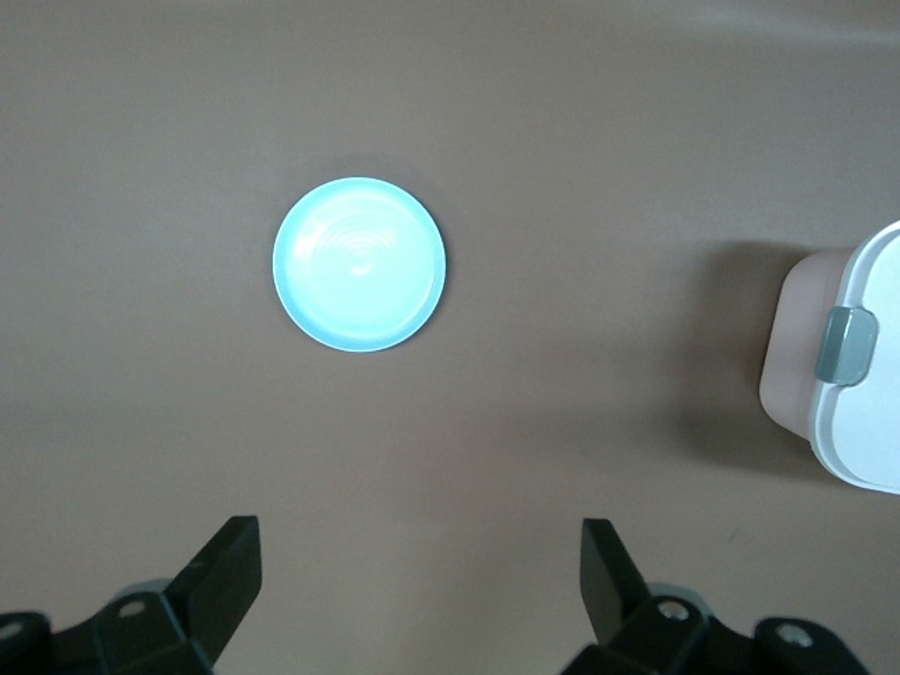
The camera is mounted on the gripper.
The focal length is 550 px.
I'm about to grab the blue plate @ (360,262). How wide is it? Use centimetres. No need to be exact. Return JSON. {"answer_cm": 19}
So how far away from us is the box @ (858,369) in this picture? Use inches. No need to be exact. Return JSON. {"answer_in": 18}
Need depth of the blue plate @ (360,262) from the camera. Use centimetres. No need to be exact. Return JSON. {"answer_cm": 59}
